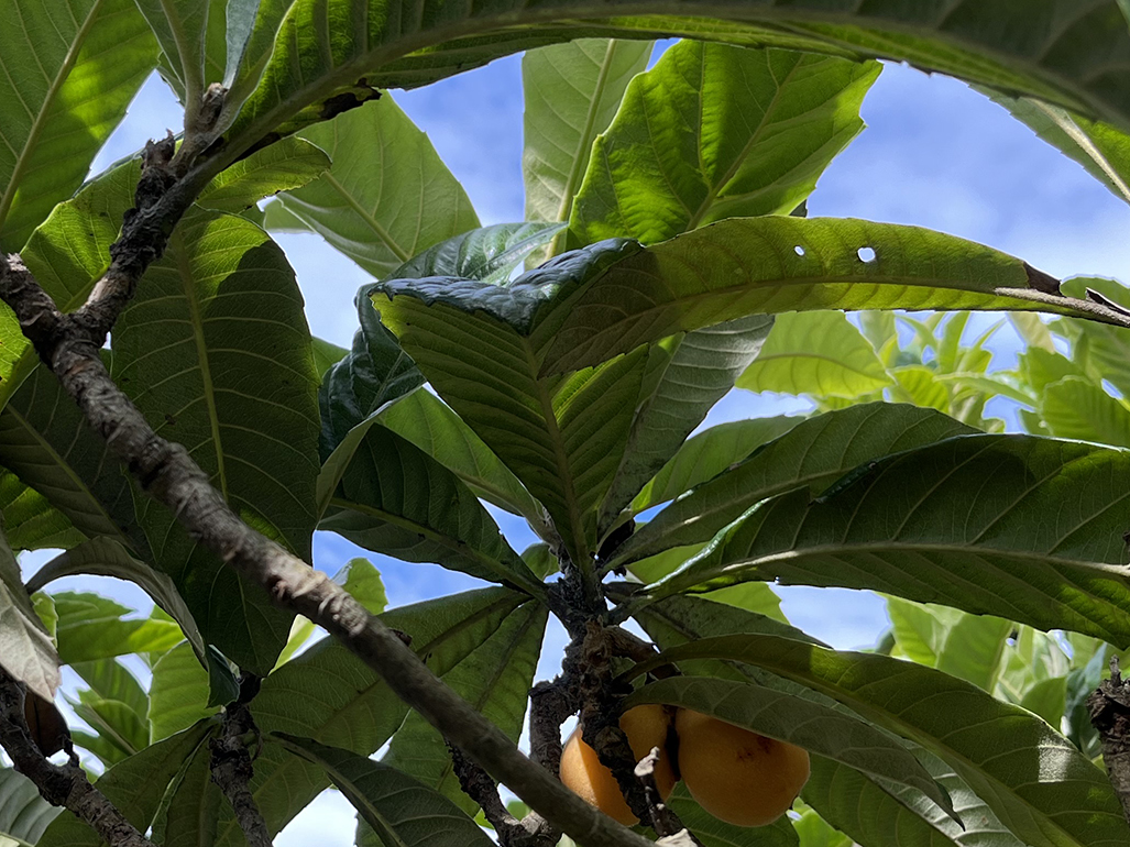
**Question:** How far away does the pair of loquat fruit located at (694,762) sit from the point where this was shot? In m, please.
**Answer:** 0.659 meters

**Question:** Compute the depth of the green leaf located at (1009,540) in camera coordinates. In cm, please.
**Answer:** 67.8 centimeters

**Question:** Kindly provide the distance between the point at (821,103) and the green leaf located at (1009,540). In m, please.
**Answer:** 0.185 meters

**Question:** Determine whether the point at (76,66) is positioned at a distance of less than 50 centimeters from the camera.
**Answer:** no

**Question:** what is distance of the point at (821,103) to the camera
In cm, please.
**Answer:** 69.7 centimeters

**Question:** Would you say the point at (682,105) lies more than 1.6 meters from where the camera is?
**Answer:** no

